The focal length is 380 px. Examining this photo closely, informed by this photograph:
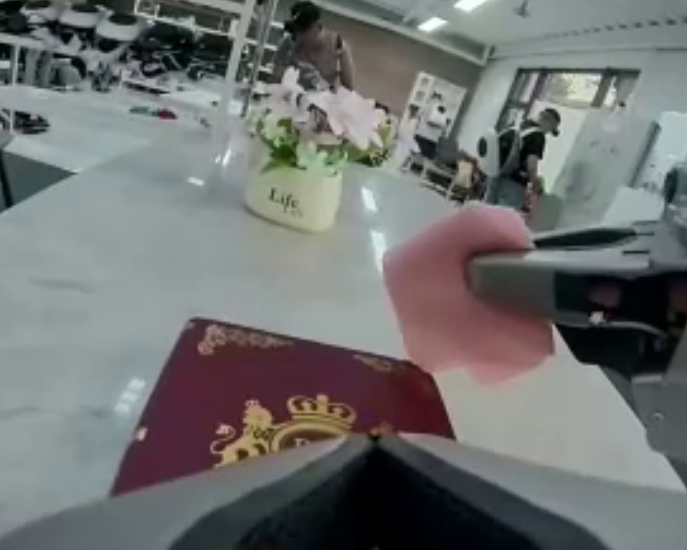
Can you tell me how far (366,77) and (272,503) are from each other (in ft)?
16.71

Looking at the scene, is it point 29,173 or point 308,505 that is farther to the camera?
point 29,173

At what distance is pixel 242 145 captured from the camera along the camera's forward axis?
1.441 ft

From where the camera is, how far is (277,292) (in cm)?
35.8

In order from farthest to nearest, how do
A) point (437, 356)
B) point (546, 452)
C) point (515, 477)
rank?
point (546, 452)
point (437, 356)
point (515, 477)

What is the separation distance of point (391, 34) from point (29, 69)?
14.727ft

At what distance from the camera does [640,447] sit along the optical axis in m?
0.30

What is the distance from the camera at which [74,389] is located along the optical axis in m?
0.20

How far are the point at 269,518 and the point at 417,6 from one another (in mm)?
5416

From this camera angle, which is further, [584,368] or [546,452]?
[584,368]

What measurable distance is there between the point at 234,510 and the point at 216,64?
7.580ft

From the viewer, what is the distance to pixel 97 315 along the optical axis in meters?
0.26

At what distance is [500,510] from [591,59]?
5128mm

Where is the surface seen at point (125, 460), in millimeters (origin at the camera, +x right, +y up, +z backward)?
(-89, -76, -139)

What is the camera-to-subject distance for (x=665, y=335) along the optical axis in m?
0.14

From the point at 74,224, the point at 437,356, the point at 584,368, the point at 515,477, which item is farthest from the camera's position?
the point at 584,368

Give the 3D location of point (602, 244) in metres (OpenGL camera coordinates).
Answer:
(0.145, 0.016, -0.188)

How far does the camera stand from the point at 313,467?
0.297 feet

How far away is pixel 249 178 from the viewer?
0.49 meters

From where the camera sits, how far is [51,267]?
277 mm

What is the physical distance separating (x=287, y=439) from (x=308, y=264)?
270mm

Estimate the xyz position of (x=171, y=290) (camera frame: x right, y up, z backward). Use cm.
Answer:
(-14.4, -1.4, -30.8)
